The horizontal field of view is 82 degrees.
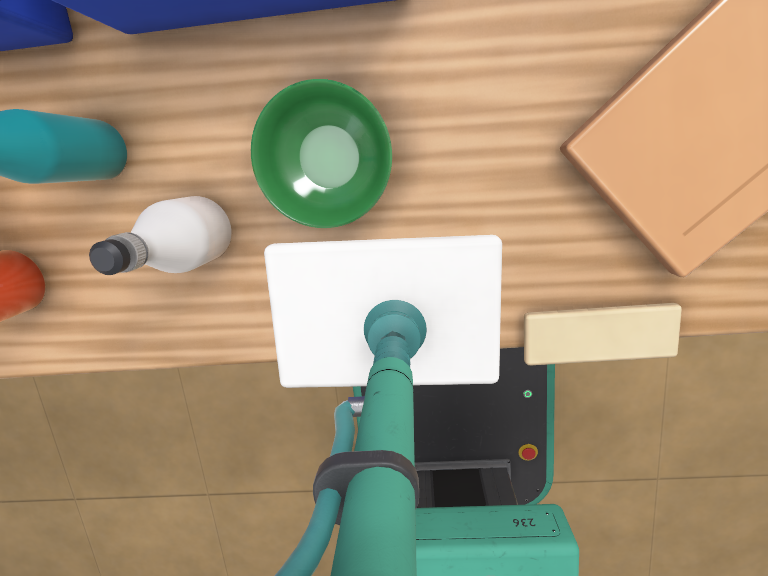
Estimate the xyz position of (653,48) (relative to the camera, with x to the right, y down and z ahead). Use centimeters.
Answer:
(24.8, -22.0, 40.4)

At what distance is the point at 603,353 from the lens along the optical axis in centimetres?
47.3

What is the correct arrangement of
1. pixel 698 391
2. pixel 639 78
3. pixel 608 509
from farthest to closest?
pixel 608 509, pixel 698 391, pixel 639 78

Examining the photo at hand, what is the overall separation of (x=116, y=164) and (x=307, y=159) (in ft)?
0.635

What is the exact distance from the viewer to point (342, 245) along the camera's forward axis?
219 mm

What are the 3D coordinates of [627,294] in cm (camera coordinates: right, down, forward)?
(25.9, 0.7, 46.8)

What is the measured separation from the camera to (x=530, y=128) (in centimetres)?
42.9

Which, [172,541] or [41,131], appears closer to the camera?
[41,131]

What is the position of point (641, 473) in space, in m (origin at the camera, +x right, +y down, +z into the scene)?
(0.824, 0.593, 1.406)

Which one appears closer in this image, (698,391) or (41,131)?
(41,131)

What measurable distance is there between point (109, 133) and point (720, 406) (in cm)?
164.7

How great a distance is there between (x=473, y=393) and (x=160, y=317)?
776 mm

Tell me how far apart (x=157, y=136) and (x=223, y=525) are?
153.8 centimetres

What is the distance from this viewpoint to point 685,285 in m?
0.461

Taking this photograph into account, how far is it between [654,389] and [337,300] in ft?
4.642

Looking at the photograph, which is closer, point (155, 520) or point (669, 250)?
point (669, 250)

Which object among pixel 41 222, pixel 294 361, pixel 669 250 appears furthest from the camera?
pixel 41 222

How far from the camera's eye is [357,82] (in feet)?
1.401

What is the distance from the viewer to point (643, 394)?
4.368 feet

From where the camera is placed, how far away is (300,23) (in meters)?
0.416

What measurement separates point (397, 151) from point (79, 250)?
0.370 m

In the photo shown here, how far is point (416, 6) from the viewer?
1.333ft

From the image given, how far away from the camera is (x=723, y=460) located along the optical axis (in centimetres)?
137.6
